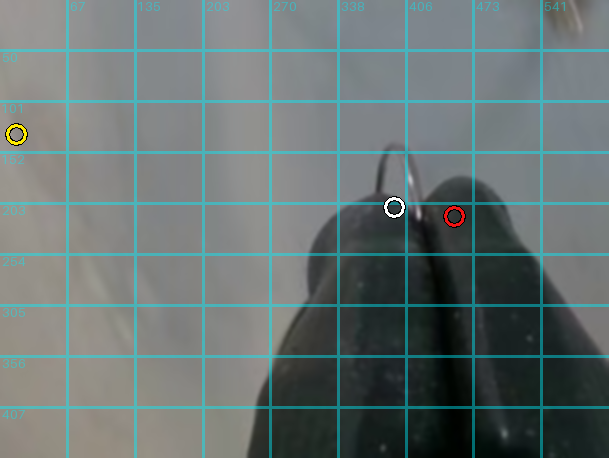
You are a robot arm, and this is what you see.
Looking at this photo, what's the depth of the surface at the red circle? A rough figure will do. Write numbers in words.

three inches

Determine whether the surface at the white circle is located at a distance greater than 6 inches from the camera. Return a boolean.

false

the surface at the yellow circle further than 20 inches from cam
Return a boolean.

false

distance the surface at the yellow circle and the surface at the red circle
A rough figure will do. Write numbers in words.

twelve inches

